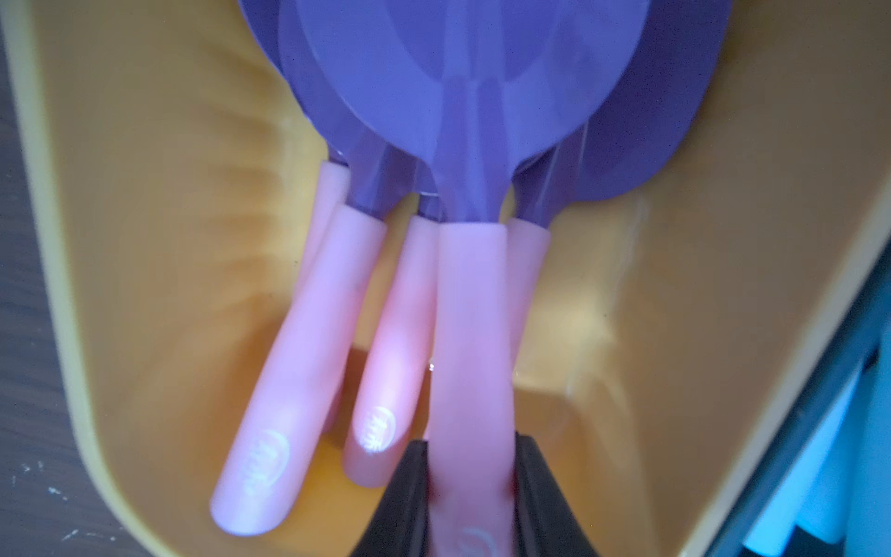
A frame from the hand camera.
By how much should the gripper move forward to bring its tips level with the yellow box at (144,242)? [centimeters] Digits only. 1.9
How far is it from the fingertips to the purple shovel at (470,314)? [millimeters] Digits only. 47
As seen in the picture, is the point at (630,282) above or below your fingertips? above
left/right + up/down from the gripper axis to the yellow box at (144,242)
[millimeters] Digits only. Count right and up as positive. -91, 58
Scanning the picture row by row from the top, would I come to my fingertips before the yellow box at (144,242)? no
